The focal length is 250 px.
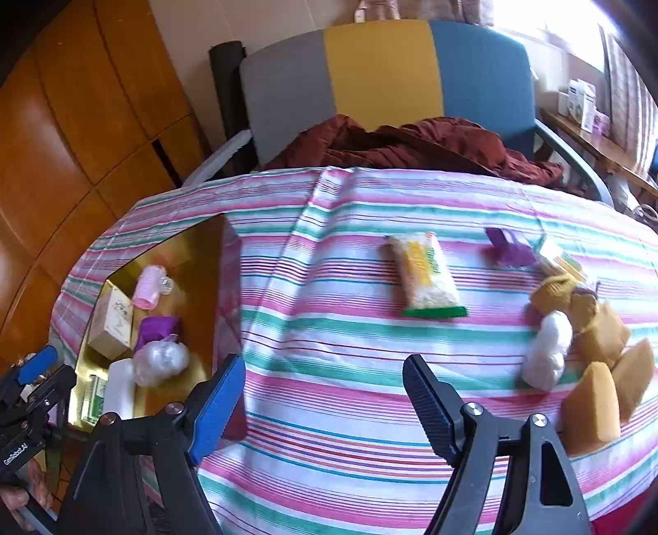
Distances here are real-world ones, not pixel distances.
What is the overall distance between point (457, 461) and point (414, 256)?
20.9cm

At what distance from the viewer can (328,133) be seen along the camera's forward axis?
1.664 ft

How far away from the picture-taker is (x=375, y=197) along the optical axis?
346 mm

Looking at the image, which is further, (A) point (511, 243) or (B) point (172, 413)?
(A) point (511, 243)

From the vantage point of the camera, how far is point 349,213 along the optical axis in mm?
332

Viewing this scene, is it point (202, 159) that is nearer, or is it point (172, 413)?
point (172, 413)

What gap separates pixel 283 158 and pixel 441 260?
1.571 ft

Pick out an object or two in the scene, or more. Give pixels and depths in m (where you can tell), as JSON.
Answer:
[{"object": "purple clip", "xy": [510, 247], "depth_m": 0.213}, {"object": "white wad", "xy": [549, 354]}, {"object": "gold tin tray", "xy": [193, 247], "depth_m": 0.345}, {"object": "snack bar", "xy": [426, 273], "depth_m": 0.225}, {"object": "shelf", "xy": [596, 140]}]

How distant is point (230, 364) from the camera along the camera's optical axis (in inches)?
4.09

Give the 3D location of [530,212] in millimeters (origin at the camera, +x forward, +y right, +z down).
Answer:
(271, 310, -112)

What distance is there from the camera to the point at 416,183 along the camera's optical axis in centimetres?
35.2

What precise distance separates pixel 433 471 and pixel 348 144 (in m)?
0.61

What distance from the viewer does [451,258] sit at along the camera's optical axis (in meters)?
0.26

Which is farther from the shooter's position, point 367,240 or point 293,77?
point 293,77

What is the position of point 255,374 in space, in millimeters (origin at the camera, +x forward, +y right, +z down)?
(227, -65, 84)

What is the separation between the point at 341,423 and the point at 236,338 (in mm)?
127

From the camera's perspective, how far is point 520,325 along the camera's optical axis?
19.0cm

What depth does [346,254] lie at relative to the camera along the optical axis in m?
0.29
